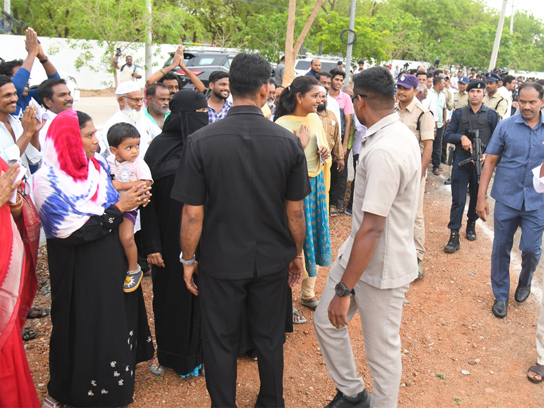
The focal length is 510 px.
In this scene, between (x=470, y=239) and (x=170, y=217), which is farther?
(x=470, y=239)

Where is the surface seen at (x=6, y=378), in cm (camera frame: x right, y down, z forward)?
(-138, 91, 273)

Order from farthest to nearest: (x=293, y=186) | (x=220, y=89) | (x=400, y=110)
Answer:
(x=400, y=110)
(x=220, y=89)
(x=293, y=186)

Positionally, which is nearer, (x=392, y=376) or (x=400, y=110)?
(x=392, y=376)

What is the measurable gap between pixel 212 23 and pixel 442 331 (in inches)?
1200

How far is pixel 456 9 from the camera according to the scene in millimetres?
52373

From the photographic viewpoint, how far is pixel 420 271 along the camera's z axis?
5662 millimetres

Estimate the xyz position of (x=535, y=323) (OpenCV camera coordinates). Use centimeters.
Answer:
(248, 112, 473)

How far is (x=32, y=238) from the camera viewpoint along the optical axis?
3.23 meters

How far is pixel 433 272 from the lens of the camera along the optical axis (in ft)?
19.3

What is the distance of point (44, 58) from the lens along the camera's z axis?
16.6 ft

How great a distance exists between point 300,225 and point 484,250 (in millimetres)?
4387

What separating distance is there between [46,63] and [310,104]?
8.92ft

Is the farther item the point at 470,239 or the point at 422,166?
the point at 470,239

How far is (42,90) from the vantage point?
4707 mm

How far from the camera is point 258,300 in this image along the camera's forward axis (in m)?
3.01

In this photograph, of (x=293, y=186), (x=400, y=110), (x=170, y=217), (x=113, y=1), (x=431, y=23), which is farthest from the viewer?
(x=431, y=23)

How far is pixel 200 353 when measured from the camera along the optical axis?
376cm

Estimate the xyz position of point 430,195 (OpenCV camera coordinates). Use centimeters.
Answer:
(280, -14, 899)

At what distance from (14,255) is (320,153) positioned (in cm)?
253

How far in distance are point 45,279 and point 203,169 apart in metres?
3.30

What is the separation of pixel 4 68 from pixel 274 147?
3.80m

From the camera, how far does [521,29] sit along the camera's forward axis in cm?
6094
